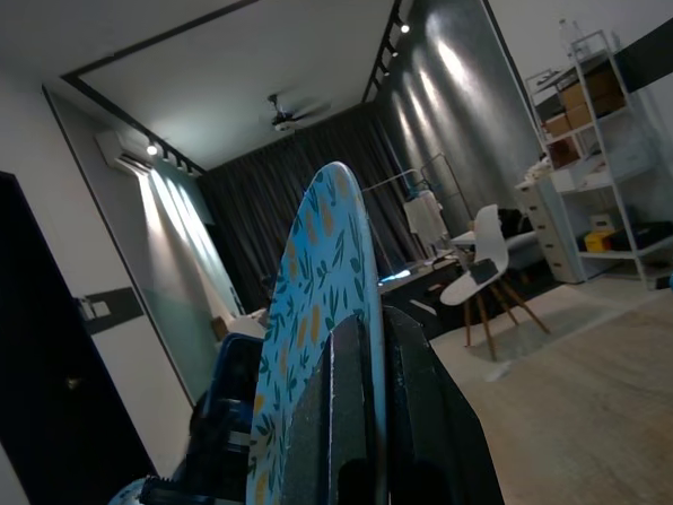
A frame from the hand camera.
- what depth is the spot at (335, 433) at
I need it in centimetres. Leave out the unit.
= 6.9
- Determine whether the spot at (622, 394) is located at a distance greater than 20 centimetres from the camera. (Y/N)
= Y
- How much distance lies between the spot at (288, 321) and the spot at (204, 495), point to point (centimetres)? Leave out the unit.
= 10.6
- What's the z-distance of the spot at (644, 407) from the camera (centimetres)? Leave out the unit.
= 45.5
